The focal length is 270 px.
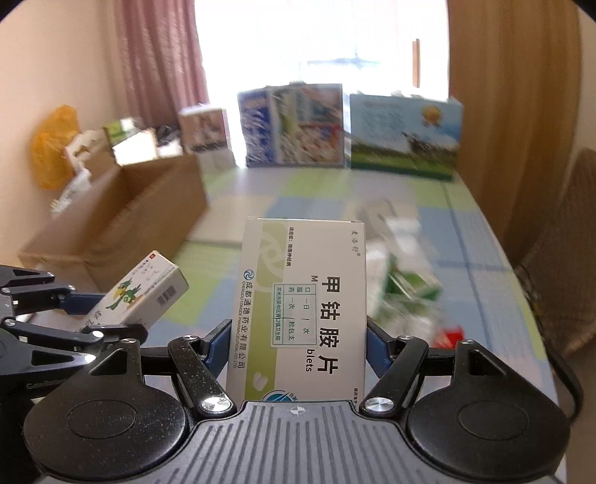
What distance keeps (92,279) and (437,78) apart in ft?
3.091

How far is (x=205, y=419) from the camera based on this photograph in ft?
0.170

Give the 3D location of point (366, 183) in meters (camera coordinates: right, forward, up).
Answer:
(0.160, 0.612, 0.167)

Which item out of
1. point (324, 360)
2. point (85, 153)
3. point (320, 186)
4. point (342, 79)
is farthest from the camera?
point (342, 79)

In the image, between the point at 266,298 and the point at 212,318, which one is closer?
the point at 266,298

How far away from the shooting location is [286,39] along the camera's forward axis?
1.349m

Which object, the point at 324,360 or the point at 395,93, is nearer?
the point at 324,360

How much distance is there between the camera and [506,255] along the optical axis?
32.68 inches

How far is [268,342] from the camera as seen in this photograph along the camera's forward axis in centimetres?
11.5

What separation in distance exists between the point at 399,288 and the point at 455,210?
29.9 cm

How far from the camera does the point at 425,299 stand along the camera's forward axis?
1.018 feet

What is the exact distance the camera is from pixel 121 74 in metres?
1.455

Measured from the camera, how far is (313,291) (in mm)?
125

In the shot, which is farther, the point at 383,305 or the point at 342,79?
the point at 342,79

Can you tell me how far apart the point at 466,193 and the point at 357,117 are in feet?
1.030

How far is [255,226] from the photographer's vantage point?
0.455 feet

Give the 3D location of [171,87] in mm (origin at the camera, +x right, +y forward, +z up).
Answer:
(-802, 1414, 1082)

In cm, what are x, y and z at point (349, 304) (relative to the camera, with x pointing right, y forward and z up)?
(2.3, 12.1, -2.2)

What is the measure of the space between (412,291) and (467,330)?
9.1cm

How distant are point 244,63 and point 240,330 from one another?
1.889 m

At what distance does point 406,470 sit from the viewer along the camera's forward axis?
36mm

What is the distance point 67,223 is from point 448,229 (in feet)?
2.321

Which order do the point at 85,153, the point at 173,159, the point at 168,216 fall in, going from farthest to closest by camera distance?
the point at 85,153 → the point at 173,159 → the point at 168,216
